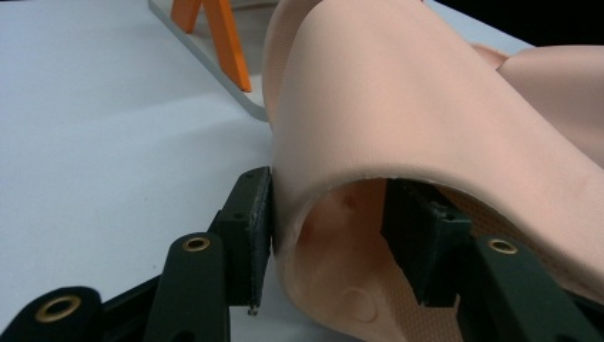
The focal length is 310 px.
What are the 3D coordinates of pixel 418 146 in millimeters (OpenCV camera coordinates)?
(27, -6, 72)

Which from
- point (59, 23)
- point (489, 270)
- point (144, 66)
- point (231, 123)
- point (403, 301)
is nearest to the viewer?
point (489, 270)

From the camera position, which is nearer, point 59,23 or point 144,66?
point 144,66

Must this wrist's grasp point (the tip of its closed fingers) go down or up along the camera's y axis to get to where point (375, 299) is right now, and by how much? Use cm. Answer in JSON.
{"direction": "down", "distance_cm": 3.8}

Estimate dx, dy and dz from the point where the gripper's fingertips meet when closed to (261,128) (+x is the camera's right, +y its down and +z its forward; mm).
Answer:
(-39, -39, 114)

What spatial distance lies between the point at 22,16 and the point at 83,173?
22.9cm

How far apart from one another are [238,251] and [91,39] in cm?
30.6

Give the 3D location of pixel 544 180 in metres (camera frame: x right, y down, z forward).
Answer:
(0.062, 0.002, 0.079)

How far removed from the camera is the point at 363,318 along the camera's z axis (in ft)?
0.339

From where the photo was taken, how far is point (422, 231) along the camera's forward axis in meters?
0.073

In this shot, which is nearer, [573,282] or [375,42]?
[573,282]

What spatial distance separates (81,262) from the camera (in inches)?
5.47

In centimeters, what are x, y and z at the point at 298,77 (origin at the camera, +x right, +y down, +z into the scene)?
(-0.1, -3.2, 10.5)

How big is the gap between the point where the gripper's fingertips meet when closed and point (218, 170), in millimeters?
99

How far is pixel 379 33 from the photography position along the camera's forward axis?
9.9cm

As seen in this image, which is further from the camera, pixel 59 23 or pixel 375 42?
pixel 59 23

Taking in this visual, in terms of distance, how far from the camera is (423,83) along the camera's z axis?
86 millimetres

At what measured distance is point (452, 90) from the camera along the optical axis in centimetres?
8.5

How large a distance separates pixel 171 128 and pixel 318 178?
0.548 ft

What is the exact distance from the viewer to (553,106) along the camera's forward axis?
25.0 cm

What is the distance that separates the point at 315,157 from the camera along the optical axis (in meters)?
0.080

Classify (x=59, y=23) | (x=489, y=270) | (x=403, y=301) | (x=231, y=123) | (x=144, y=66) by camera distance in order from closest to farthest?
(x=489, y=270)
(x=403, y=301)
(x=231, y=123)
(x=144, y=66)
(x=59, y=23)

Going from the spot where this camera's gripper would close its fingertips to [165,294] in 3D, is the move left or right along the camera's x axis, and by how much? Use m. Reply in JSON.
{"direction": "left", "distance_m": 0.033}

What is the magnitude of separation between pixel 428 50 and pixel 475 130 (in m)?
0.033

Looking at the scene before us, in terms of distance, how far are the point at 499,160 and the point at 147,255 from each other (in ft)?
0.484

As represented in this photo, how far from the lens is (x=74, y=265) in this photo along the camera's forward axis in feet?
0.452

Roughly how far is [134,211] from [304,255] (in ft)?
0.349
